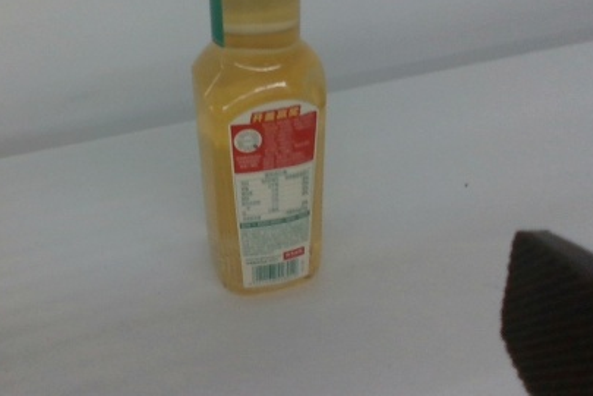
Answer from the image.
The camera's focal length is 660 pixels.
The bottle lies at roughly 29 cm from the camera.
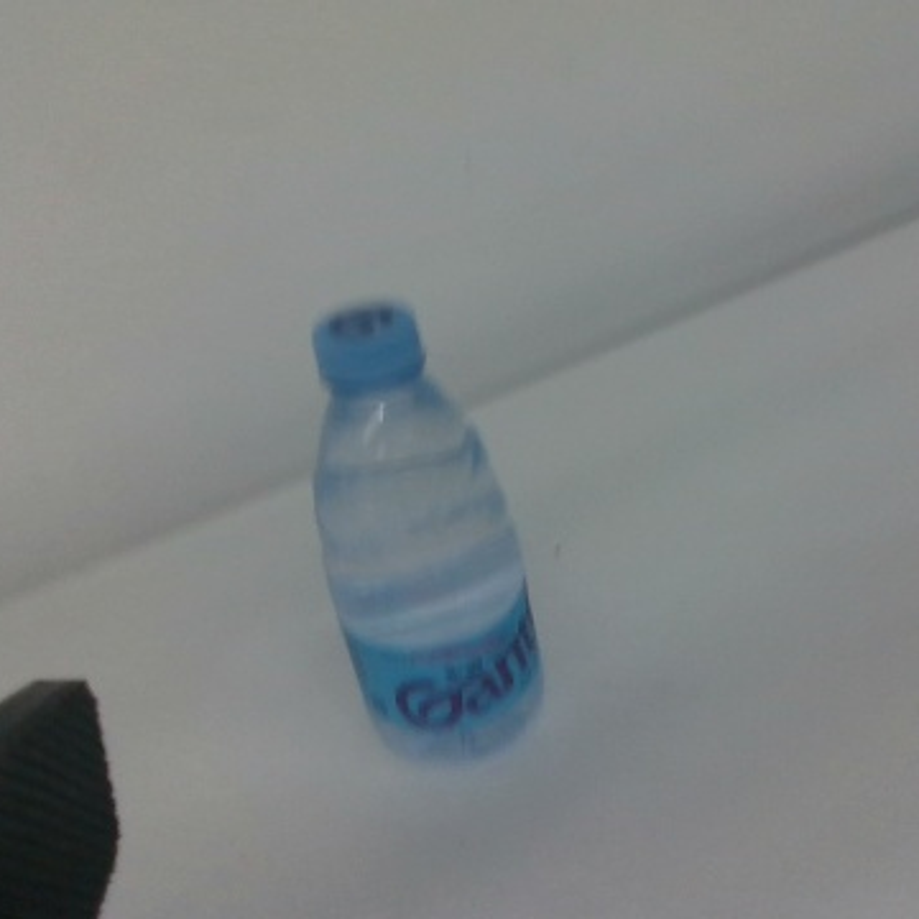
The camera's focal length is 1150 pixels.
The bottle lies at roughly 35 cm from the camera.
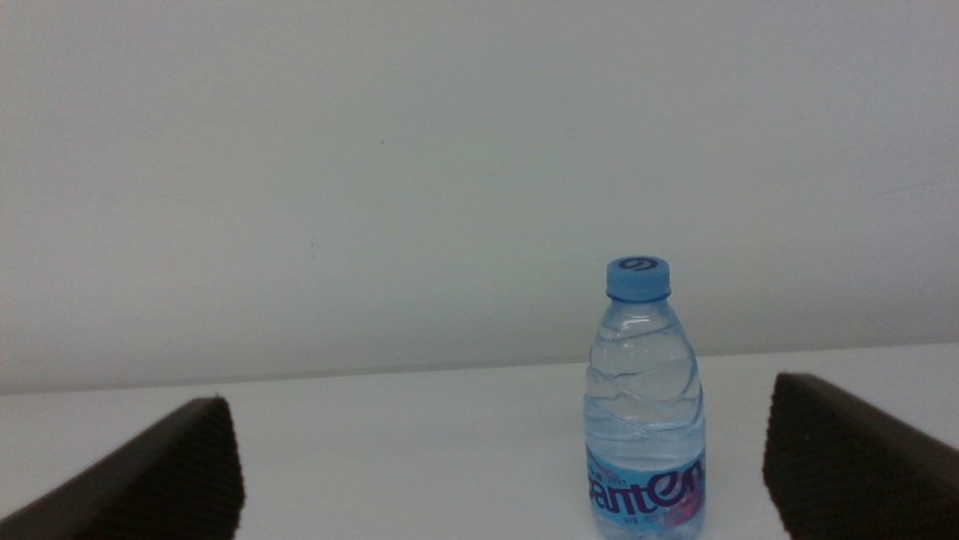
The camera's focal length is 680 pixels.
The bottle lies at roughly 34 cm from the camera.
